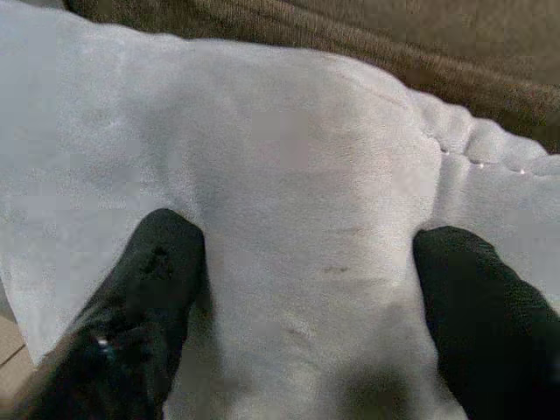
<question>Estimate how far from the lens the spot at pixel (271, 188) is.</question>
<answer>approximately 8.3 cm</answer>
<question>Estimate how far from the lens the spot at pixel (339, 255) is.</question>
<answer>approximately 8.1 cm</answer>
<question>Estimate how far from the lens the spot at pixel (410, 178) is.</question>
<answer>approximately 9.0 cm</answer>
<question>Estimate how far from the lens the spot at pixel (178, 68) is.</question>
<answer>approximately 9.2 cm</answer>
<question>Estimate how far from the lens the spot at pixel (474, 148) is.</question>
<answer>approximately 10.2 cm</answer>
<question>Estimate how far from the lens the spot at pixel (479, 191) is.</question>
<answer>approximately 10.0 cm</answer>
